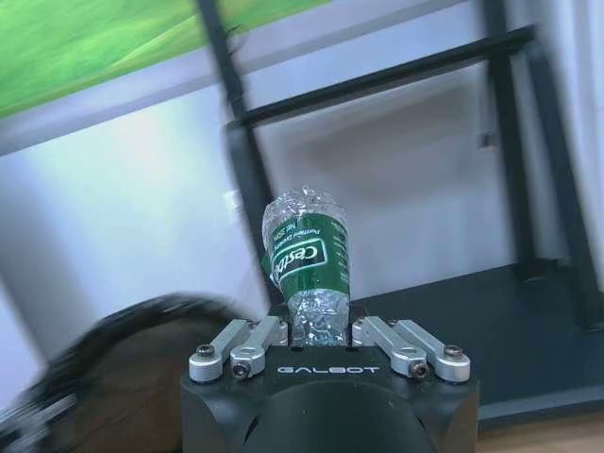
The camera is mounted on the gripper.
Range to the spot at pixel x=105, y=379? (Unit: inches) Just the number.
14.3

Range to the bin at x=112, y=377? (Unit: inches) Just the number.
14.5

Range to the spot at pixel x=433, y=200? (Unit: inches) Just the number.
35.7

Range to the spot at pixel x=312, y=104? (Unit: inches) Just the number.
23.3

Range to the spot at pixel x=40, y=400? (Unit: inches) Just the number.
12.5

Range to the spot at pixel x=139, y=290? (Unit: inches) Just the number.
42.0

